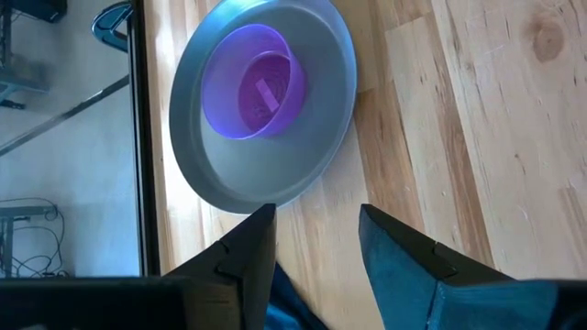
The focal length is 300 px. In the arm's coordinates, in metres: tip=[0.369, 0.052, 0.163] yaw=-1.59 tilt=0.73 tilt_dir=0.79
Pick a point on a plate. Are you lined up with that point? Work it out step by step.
Plate: pixel (243, 173)
Going straight down, the gripper lands at: (418, 211)
Gap right in the picture ≈ -0.193 m
Gap up in the picture ≈ 0.044 m
Picture right, in the arm's axes = (cos(yaw), sin(yaw)) = (cos(-1.59), sin(-1.59)) = (-0.019, -1.000)
Picture up, in the arm's axes = (-sin(yaw), cos(yaw)) = (1.000, -0.019)
Move = gap right × picture right + gap up × picture up = -0.193 × (-0.019, -1.000) + 0.044 × (1.000, -0.019) = (0.048, 0.192) m
Target = tip + move = (0.369, 0.052) + (0.048, 0.192) = (0.417, 0.244) m
Distance to move = √(0.048² + 0.192²) = 0.198 m
Lined up (within 0.02 m)? 0.198 ≥ 0.02, so no
